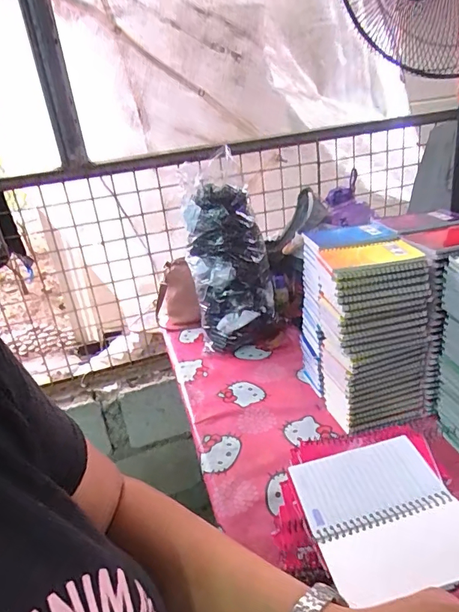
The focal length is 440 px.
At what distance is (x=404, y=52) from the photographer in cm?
84.5

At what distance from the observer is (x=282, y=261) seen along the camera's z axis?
42.10 inches

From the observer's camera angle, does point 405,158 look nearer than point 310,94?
Yes

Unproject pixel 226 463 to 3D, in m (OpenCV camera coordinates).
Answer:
(-0.005, 0.242, 0.669)

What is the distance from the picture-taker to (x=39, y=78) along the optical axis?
874 millimetres

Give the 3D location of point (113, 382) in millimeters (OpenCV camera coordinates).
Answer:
(-328, 216, 1240)

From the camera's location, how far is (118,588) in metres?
0.243

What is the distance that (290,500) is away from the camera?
48.1 cm

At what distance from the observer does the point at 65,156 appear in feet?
3.112

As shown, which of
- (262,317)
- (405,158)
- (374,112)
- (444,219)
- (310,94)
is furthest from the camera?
(374,112)

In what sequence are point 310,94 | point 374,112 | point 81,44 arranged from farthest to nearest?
1. point 374,112
2. point 310,94
3. point 81,44

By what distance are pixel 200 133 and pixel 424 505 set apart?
3.458 feet

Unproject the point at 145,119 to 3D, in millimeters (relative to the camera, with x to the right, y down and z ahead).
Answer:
(-230, -509, 1191)

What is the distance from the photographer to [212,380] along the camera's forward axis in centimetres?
86.3

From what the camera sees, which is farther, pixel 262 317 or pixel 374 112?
pixel 374 112

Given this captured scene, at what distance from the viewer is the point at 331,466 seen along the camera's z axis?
1.495ft

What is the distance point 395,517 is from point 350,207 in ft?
2.957

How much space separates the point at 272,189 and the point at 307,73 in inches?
24.40

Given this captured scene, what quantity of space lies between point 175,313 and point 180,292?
0.063m

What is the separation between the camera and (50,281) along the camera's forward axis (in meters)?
1.084

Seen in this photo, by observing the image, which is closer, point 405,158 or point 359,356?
point 359,356

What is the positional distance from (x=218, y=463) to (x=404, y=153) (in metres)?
1.049

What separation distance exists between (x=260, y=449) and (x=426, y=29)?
2.762ft
